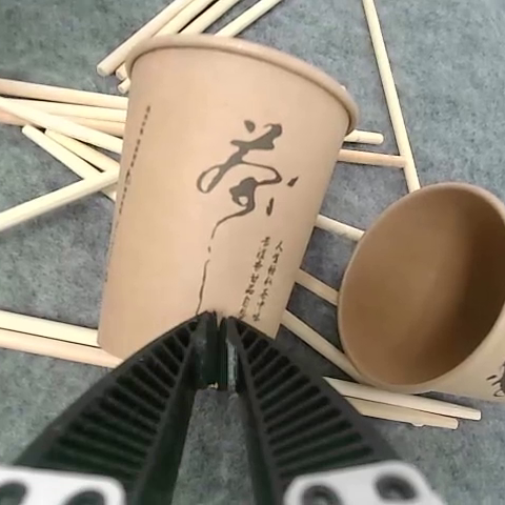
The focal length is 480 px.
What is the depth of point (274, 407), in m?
0.094
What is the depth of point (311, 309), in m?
0.194
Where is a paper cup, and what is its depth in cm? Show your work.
Pixel: (237, 126)
Endpoints: (218, 312), (247, 42)
Apparent size = sqrt((247 - 218)^2 + (312 - 42)^2) = 272 px
Real size: about 7.2 cm
Depth = focal length * real size / apparent size = 480 * 7.2 / 272 = 12.7 cm
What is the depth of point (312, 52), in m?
0.237
